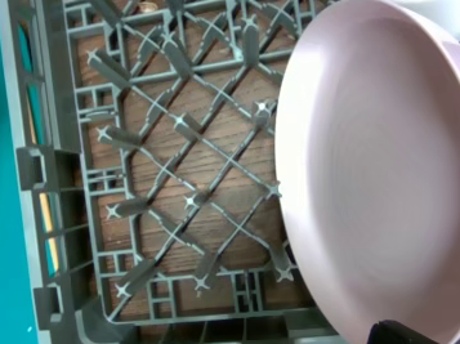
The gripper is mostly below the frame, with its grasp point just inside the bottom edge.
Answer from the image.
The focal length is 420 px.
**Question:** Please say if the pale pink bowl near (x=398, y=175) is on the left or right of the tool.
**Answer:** right

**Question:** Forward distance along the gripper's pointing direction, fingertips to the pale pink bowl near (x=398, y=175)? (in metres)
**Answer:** 0.128

